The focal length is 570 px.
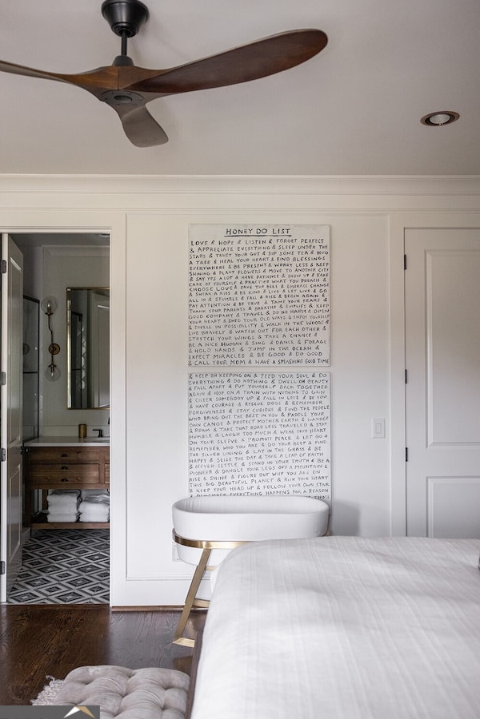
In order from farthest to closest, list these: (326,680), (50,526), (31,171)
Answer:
(50,526)
(31,171)
(326,680)

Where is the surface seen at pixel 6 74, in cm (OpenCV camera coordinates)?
(-86, -104, 210)

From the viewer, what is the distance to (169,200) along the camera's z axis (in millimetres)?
3402

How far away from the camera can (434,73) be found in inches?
84.2

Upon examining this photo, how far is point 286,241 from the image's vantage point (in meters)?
3.41

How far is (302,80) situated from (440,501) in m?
2.45

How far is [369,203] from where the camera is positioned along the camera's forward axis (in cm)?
342

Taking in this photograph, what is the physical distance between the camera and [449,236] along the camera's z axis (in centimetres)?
343

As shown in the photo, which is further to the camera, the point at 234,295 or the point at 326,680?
the point at 234,295

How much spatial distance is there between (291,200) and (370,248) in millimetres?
549

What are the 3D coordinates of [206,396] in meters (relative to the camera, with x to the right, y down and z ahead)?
(-0.20, 0.22, 3.37)

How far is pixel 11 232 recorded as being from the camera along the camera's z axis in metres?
3.43

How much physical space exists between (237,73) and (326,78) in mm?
736

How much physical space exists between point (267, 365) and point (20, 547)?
7.10 feet

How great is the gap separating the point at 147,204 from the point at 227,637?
264cm

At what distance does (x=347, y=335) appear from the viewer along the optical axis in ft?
11.2

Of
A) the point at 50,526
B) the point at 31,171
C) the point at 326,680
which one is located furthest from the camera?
the point at 50,526

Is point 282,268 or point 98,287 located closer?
point 282,268

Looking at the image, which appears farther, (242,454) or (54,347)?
(54,347)

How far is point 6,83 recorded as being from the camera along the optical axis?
2182 mm

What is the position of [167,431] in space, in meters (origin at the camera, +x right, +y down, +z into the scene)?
(-0.43, 0.42, 3.38)

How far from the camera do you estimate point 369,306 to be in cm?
342

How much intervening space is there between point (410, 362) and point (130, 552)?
199 cm
